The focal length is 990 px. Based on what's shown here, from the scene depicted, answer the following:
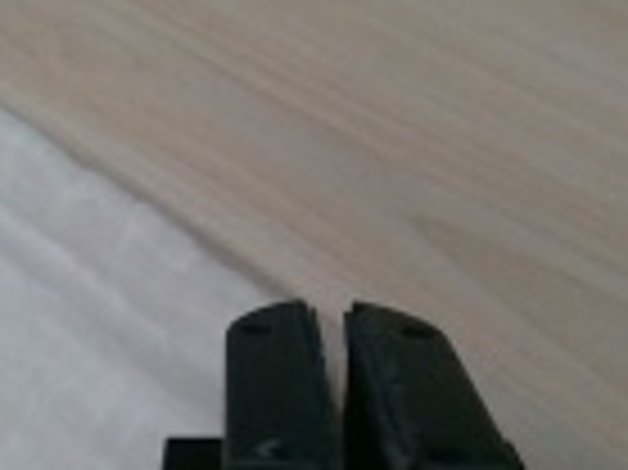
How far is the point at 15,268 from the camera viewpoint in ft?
0.552

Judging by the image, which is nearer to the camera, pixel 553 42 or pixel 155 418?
pixel 155 418

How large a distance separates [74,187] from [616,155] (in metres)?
0.097

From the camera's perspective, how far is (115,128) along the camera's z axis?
0.186m

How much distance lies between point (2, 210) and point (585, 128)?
0.351ft

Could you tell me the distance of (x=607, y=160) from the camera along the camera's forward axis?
181mm

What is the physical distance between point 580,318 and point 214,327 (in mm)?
59

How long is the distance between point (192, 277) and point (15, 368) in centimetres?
3.3

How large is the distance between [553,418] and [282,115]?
0.245 ft

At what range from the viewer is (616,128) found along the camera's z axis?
0.607 feet

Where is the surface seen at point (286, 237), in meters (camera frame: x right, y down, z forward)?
(-0.005, 0.001, 0.172)

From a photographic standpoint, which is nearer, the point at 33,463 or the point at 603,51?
the point at 33,463

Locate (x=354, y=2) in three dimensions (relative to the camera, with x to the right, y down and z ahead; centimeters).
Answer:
(0.8, -4.7, 20.4)

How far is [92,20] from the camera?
202mm

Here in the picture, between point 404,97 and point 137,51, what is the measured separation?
5.3 cm

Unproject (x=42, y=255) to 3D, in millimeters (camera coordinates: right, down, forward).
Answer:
(-48, 4, 170)

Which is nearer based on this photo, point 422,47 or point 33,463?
point 33,463

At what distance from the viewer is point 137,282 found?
167mm

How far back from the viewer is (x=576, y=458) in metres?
0.149

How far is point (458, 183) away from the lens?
0.586 ft

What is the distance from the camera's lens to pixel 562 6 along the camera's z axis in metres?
0.202
